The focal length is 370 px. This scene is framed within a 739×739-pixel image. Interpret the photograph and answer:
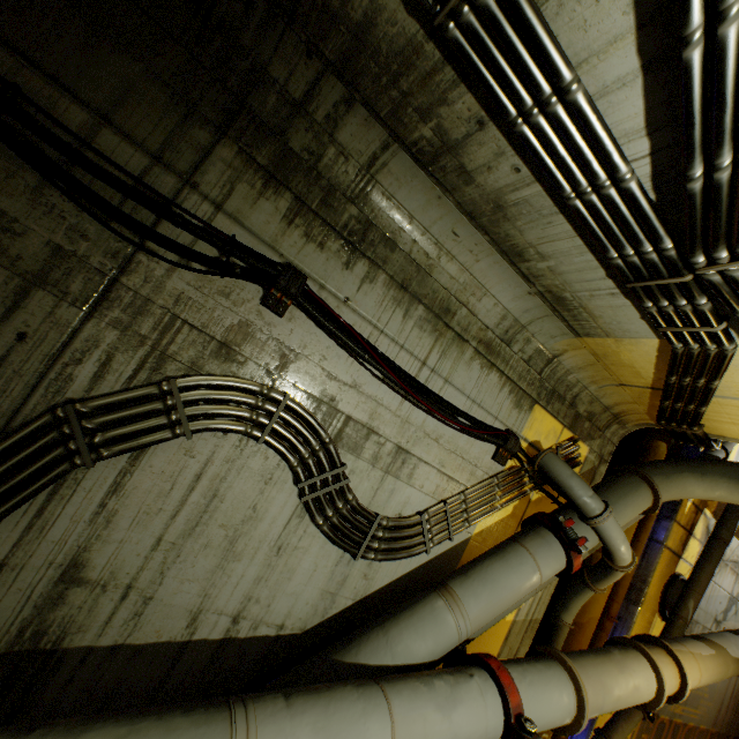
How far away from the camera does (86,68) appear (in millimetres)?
2299

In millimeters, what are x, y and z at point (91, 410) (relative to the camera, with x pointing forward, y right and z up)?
(2410, -1811, -267)

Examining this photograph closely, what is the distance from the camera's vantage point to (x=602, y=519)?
12.5 ft

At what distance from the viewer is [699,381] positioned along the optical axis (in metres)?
3.41

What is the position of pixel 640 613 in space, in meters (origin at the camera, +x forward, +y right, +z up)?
(6.08, 4.45, -4.02)

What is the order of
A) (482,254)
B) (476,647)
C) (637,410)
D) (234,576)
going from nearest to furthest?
(234,576), (482,254), (476,647), (637,410)

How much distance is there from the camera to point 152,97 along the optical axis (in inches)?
97.1

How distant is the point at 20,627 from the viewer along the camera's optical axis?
7.90 ft

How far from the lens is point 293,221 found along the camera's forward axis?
296 centimetres

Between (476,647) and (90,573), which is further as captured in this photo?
(476,647)

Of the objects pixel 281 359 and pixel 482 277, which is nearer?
pixel 281 359

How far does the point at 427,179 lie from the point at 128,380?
8.96 feet

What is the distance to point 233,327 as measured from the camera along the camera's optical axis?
2.83 meters

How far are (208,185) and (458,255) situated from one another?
223cm

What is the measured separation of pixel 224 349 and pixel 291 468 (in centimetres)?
111

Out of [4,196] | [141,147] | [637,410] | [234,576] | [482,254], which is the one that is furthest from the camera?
[637,410]

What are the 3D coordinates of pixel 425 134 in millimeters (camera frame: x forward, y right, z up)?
(2645, 401, 1682)

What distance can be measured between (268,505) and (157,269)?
2.00 metres

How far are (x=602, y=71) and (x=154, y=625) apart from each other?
444cm

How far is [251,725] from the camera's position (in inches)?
81.4

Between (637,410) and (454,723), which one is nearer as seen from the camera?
(454,723)

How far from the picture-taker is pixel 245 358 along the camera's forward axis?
2889 mm

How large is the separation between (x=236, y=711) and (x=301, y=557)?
121 centimetres
